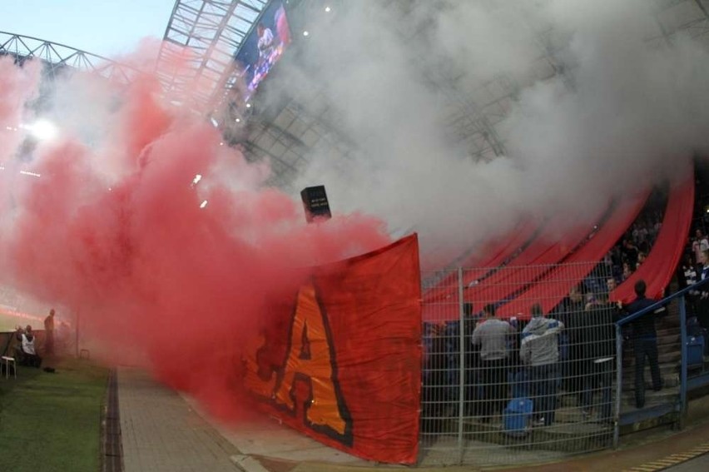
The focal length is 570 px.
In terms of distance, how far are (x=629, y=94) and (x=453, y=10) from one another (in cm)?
284

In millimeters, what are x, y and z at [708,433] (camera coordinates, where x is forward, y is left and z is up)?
(5062, -3135, -1746)

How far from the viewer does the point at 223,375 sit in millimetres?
8414

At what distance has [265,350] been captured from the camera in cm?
737

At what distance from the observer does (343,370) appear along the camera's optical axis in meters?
5.61

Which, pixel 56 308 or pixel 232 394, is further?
pixel 56 308

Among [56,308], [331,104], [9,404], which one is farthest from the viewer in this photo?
[56,308]

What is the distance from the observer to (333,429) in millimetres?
5758

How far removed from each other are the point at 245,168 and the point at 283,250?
3240 mm

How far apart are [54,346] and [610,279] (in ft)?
49.6

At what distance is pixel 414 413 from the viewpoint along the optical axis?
189 inches

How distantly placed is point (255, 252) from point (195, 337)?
77.7 inches

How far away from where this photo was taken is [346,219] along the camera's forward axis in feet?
26.9

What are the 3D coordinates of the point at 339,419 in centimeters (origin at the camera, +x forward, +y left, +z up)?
(567, 15, -182)

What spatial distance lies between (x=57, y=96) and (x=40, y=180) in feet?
30.9

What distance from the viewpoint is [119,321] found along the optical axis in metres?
11.3

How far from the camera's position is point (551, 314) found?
198 inches

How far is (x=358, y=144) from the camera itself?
10867 mm

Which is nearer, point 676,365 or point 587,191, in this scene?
point 676,365

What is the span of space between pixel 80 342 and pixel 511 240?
1316 cm

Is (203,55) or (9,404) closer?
(9,404)

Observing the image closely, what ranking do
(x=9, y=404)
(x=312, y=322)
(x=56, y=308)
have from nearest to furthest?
(x=312, y=322)
(x=9, y=404)
(x=56, y=308)

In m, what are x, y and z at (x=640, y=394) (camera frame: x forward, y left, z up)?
(5.20, -2.60, -1.44)
